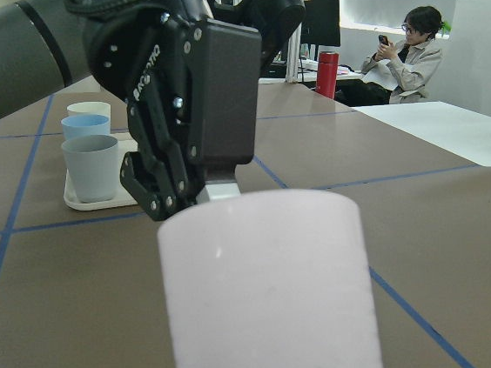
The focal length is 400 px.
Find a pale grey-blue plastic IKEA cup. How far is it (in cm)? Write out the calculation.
Position in the image: (91, 157)
Edges: (88, 136), (98, 201)
Size in the image = sqrt((98 - 88)^2 + (201 - 136)^2) = 66 px
Actual size ≈ 9.8 cm
Distance = focal length * actual size / size in the image = 400 * 9.8 / 66 = 59.4 cm
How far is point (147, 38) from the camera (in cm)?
21.7
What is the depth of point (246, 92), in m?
0.179
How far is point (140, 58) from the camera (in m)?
0.225
